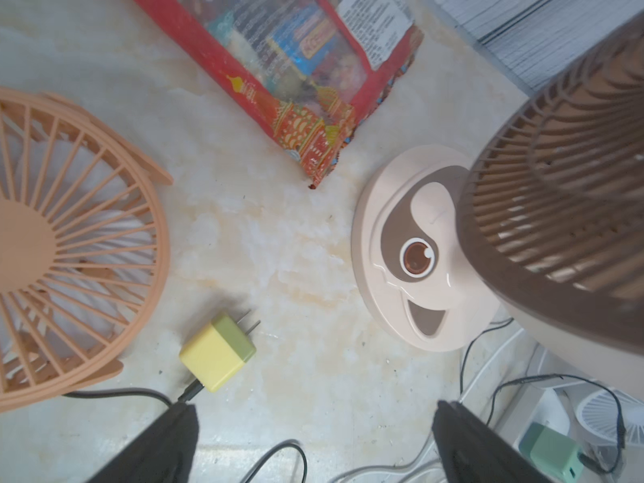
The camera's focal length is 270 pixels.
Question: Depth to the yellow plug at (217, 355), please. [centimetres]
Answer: 19.2

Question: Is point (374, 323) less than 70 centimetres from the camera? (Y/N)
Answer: Y

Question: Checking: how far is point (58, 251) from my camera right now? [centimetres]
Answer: 14.1

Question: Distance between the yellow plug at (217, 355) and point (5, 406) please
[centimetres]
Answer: 10.8

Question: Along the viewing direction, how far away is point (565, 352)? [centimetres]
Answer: 12.9

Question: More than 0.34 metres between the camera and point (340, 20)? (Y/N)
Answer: N

